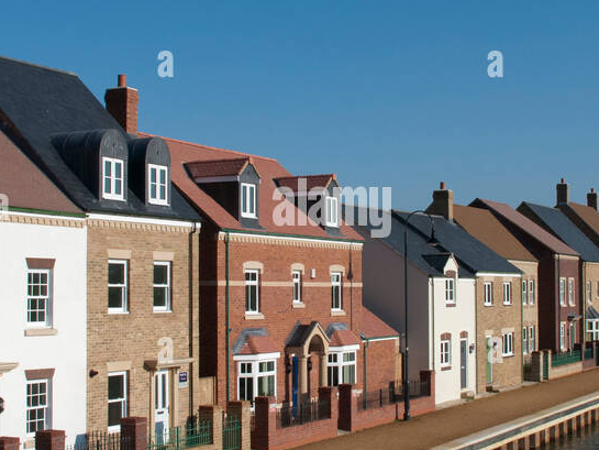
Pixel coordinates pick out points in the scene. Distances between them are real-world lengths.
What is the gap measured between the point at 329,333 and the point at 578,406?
12454mm

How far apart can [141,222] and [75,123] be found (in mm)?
4367

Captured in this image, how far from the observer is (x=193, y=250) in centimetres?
2911

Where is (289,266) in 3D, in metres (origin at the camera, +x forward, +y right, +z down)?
(33.47, -0.33, 1.46)

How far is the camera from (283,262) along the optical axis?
33.1m

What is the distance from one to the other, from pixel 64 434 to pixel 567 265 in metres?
45.3

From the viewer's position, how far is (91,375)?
25.2 meters

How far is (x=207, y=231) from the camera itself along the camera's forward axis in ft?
99.5

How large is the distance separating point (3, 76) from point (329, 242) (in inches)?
509

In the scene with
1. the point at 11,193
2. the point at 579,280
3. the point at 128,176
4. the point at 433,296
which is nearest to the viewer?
the point at 11,193

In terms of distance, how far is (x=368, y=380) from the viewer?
37.4 m

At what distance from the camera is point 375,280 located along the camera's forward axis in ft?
137

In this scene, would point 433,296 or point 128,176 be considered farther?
point 433,296

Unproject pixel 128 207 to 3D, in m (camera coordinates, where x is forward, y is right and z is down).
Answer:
(27.07, -4.74, -0.47)

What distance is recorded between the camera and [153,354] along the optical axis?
90.0ft

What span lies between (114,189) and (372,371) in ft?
48.5

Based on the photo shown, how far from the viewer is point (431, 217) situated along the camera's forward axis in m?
48.8

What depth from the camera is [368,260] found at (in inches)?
1655

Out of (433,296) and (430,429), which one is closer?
(430,429)

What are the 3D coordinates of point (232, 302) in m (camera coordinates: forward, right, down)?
(30.66, -2.11, 2.45)

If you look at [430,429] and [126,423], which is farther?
[430,429]

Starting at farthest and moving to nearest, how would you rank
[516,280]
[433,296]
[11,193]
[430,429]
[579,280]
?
[579,280]
[516,280]
[433,296]
[430,429]
[11,193]

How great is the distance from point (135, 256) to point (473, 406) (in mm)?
18945
